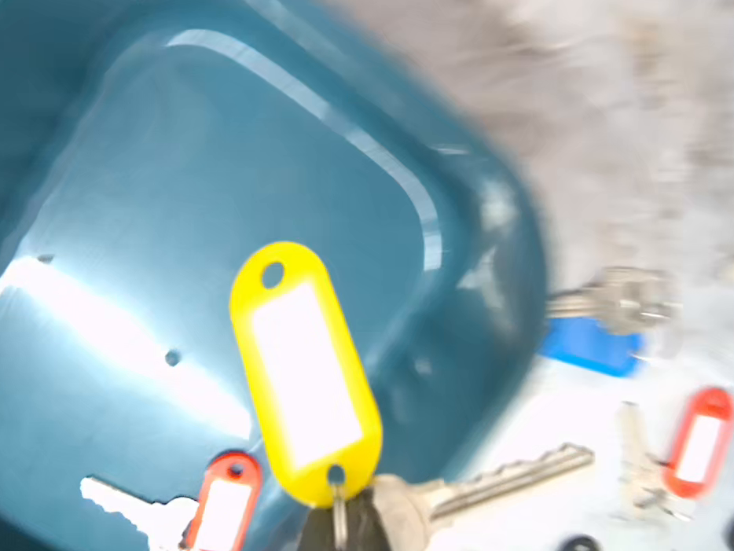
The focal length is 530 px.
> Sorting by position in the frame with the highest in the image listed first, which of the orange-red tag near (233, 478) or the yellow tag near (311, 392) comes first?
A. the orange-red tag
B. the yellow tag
B
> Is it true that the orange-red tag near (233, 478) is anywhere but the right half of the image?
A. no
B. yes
B
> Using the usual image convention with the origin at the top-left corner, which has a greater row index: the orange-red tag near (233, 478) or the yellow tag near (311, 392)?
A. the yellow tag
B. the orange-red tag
B
